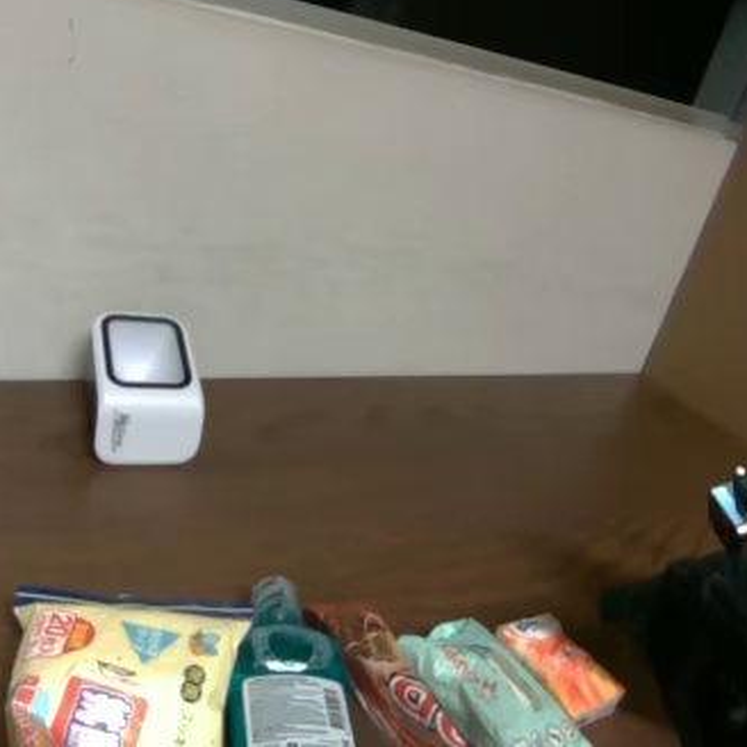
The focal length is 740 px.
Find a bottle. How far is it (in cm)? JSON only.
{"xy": [290, 677], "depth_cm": 41.7}
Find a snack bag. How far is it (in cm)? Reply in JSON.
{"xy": [121, 663], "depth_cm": 37.7}
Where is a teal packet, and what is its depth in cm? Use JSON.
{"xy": [506, 713], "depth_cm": 43.5}
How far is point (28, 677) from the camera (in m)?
0.36
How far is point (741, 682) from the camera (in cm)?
7.7
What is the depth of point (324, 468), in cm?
68.0
